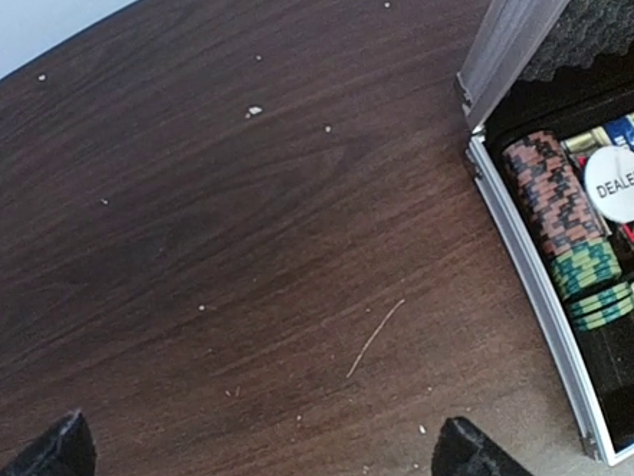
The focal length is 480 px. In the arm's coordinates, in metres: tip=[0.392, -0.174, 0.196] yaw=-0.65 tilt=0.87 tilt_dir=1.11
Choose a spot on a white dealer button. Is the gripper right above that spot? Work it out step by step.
White dealer button: at (617, 177)
Going straight down, the gripper lands at: (334, 421)
Error right in the image ≈ 0.179 m
Error up in the image ≈ 0.116 m
Image right, in the arm's axes = (cos(yaw), sin(yaw)) = (cos(-0.65), sin(-0.65)) = (0.796, -0.605)
Image up, in the arm's axes = (-sin(yaw), cos(yaw)) = (0.605, 0.796)
Move = error right * image right + error up * image up = 0.179 * (0.796, -0.605) + 0.116 * (0.605, 0.796) = (0.213, -0.016) m
Target = tip + move = (0.392, -0.174) + (0.213, -0.016) = (0.605, -0.190) m
Length of the move = sqrt(0.213^2 + (-0.016)^2) = 0.214 m
Lined up (within 0.02 m)? 0.214 >= 0.02, so no
